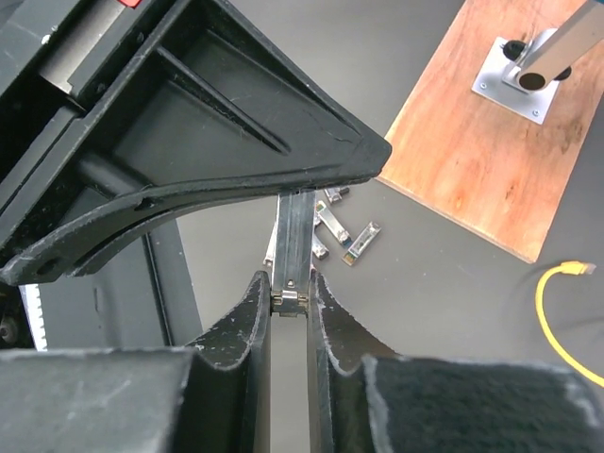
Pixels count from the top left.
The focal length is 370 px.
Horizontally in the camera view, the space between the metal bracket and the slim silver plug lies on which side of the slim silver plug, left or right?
right
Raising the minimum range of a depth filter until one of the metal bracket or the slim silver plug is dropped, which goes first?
the slim silver plug
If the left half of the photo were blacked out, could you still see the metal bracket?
yes
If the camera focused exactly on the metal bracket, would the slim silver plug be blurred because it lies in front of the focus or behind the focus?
in front of the focus
